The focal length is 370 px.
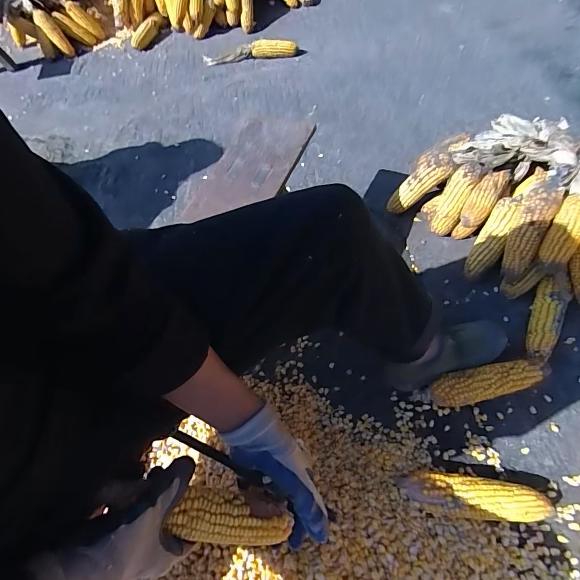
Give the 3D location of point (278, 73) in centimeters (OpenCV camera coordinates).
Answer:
(-3.9, -75.7, 128.2)

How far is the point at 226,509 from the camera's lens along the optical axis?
0.354 meters

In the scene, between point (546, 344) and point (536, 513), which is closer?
point (536, 513)

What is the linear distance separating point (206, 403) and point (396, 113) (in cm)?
106.3

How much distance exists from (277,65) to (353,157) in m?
0.590

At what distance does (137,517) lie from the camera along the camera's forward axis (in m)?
0.306

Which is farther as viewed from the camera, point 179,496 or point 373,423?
point 373,423

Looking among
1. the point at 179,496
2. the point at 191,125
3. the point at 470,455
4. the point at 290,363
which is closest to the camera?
the point at 179,496

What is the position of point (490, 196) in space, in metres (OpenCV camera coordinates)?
(0.406, -0.189, 0.739)

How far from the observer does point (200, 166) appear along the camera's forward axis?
1.025m

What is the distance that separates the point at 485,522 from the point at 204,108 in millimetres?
1283

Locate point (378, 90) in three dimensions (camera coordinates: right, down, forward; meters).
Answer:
(0.282, -0.638, 1.169)

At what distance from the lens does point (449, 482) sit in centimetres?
55.5

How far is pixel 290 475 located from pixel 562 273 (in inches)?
26.47

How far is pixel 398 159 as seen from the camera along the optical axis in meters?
0.994

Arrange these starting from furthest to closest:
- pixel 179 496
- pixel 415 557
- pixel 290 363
pixel 290 363, pixel 415 557, pixel 179 496

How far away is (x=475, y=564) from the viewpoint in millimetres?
528

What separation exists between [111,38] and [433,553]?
1.913 meters

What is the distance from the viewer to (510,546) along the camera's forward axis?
550 millimetres

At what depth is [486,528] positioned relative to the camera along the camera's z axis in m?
0.560

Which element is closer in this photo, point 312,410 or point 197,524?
point 197,524

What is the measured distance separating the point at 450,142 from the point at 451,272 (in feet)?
0.982

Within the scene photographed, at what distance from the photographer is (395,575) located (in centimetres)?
49.3
